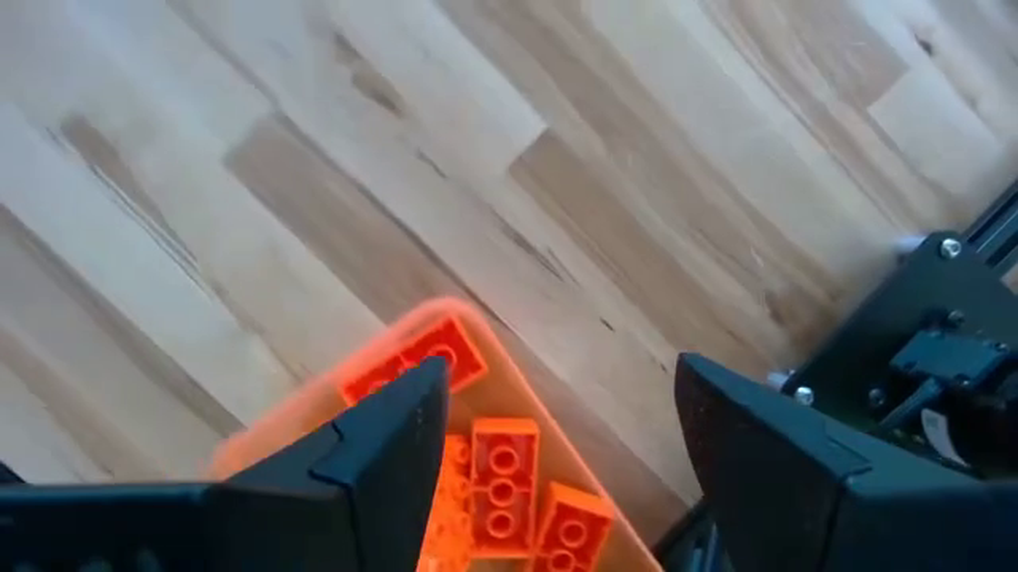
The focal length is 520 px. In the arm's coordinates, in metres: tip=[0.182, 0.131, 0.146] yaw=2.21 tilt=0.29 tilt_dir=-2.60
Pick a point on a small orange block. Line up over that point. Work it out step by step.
Small orange block: at (442, 342)
Where the gripper would land: (528, 301)
Gap right in the picture: about -0.041 m
Gap up in the picture: about -0.017 m
Picture right, in the arm's axes = (cos(yaw), sin(yaw)) = (cos(2.21), sin(2.21)) = (-0.597, 0.803)
Picture up, in the arm's axes = (-sin(yaw), cos(yaw)) = (-0.803, -0.597)
Move = gap right * picture right + gap up * picture up = -0.041 * (-0.597, 0.803) + (-0.017) * (-0.803, -0.597) = (0.038, -0.023) m
Target = tip + move = (0.182, 0.131) + (0.038, -0.023) = (0.220, 0.108) m
Length of the move = sqrt(0.038^2 + (-0.023)^2) = 0.044 m
Lined up to begin with (within 0.02 m)? 0.044 >= 0.02, so no
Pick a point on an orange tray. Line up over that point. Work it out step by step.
Orange tray: at (493, 394)
Where the gripper would land: (528, 301)
Gap right in the picture: about -0.018 m
Gap up in the picture: about -0.049 m
Picture right, in the arm's axes = (cos(yaw), sin(yaw)) = (cos(2.21), sin(2.21)) = (-0.597, 0.803)
Picture up, in the arm's axes = (-sin(yaw), cos(yaw)) = (-0.803, -0.597)
Move = gap right * picture right + gap up * picture up = -0.018 * (-0.597, 0.803) + (-0.049) * (-0.803, -0.597) = (0.050, 0.015) m
Target = tip + move = (0.182, 0.131) + (0.050, 0.015) = (0.232, 0.146) m
Length of the move = sqrt(0.050^2 + 0.015^2) = 0.052 m
Lined up to begin with (within 0.02 m)? 0.052 >= 0.02, so no
